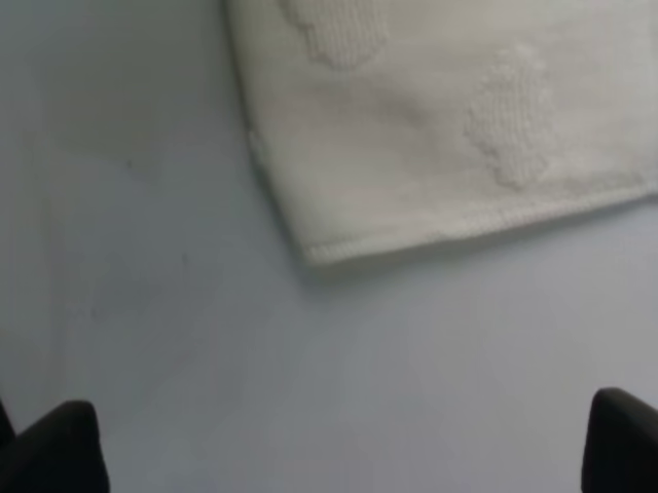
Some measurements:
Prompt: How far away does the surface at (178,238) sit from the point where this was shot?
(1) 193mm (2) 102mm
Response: 1

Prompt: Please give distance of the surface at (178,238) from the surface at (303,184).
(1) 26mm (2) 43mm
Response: 2

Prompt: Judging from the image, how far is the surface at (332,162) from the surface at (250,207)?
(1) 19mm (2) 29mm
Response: 2

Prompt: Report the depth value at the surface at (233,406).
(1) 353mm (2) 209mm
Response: 2

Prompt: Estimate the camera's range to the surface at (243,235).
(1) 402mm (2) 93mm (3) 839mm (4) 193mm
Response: 4

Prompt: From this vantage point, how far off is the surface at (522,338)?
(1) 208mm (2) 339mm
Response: 1

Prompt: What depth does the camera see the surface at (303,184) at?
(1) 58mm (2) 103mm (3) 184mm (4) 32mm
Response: 3

